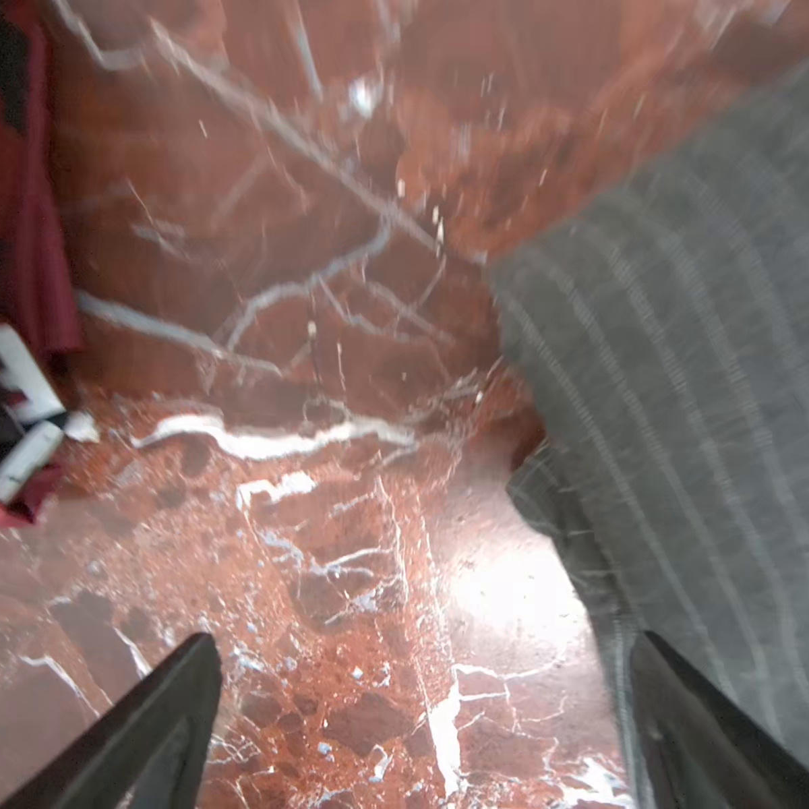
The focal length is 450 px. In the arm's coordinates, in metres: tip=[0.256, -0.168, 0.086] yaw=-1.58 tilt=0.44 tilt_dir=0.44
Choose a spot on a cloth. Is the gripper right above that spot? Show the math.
Cloth: at (788, 332)
Going straight down, the gripper lands at: (461, 532)
Offset right in the picture: about 0.079 m
Offset up in the picture: about 0.065 m
Picture right, in the arm's axes = (cos(yaw), sin(yaw)) = (cos(-1.58), sin(-1.58)) = (-0.009, -1.000)
Picture up, in the arm's axes = (-sin(yaw), cos(yaw)) = (1.000, -0.009)
Move = offset right * picture right + offset up * picture up = 0.079 * (-0.009, -1.000) + 0.065 * (1.000, -0.009) = (0.064, -0.080) m
Goal = tip + move = (0.256, -0.168) + (0.064, -0.080) = (0.320, -0.248) m
Distance to move = sqrt(0.064^2 + (-0.080)^2) = 0.102 m
Lined up (within 0.02 m)? 0.102 >= 0.02, so no
